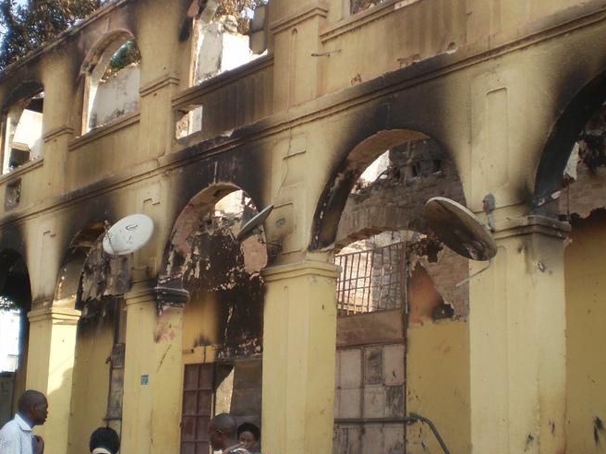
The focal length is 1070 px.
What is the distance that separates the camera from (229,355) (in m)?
17.4

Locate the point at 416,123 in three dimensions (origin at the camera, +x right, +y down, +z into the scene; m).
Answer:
(1.13, -1.04, 10.65)

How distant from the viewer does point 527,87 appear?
9.57m

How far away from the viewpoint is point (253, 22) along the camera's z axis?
13614 mm

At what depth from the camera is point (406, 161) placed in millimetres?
15148

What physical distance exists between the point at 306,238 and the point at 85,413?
10454 mm

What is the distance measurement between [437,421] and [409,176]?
3410 millimetres

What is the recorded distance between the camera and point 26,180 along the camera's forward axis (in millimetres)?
17826

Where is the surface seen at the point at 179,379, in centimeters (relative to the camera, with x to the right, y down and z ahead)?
(-161, 200, 1406)

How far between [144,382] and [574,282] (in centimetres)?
558

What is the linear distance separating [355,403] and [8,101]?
819 centimetres

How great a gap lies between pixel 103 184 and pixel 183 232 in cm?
205

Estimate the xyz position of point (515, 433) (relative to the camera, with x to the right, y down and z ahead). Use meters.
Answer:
(1.78, 1.74, 8.99)

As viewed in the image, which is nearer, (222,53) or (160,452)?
(160,452)

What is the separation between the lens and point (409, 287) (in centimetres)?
1508

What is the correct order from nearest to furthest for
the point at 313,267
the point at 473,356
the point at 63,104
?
1. the point at 473,356
2. the point at 313,267
3. the point at 63,104

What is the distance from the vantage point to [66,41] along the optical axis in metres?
17.1

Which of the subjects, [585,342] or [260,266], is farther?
[260,266]

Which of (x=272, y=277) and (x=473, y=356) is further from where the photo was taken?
(x=272, y=277)

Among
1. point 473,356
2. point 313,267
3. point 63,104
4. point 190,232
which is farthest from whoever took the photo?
point 63,104

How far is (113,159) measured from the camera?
15.7 metres

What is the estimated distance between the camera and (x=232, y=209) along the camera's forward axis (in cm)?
1849

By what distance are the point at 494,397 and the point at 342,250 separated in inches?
291
